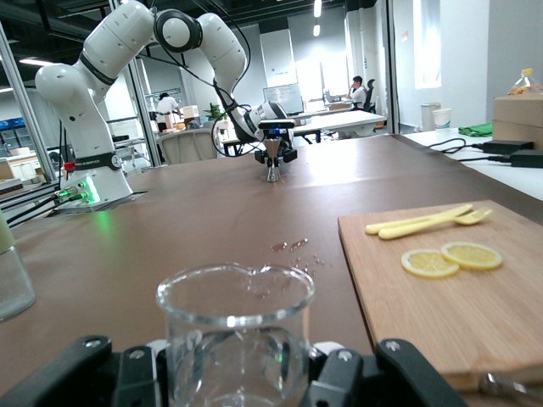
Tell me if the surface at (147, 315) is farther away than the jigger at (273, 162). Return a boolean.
false
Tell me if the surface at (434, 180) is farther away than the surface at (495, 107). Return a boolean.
false
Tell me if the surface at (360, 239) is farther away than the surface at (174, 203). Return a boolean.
false
